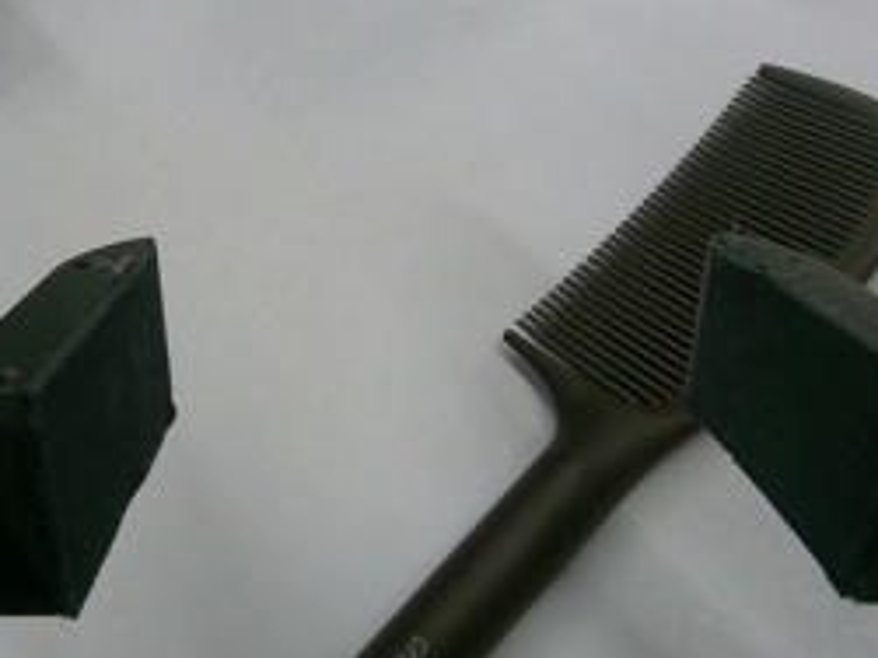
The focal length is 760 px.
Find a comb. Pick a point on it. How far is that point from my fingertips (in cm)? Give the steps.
Where the fingertips would meet: at (436, 344), depth ≈ 11.2 cm
Comb: at (617, 407), depth ≈ 16.3 cm
Ahead = object depth - fingertip depth = 16.3 - 11.2 = 5.1 cm
Right of the fingertips ≈ 4.3 cm
Down from the fingertips ≈ 1.7 cm
Total distance = sqrt(ahead^2 + right^2 + down^2) = sqrt(5.1^2 + 4.3^2 + 1.7^2) = 6.9 cm
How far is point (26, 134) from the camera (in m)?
0.272
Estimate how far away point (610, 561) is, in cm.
15.7
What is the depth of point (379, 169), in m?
0.220
